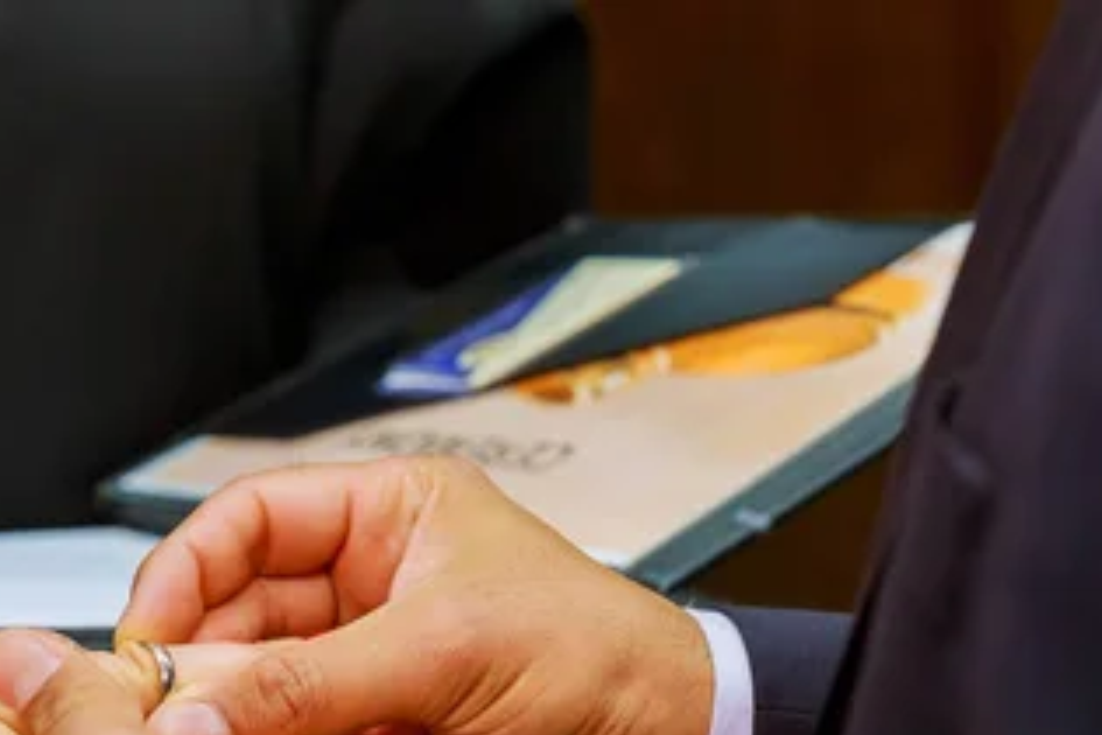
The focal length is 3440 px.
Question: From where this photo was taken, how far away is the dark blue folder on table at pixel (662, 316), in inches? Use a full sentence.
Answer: In this image, the depth of the dark blue folder on table at pixel (662, 316) is roughly 41.1 inches.

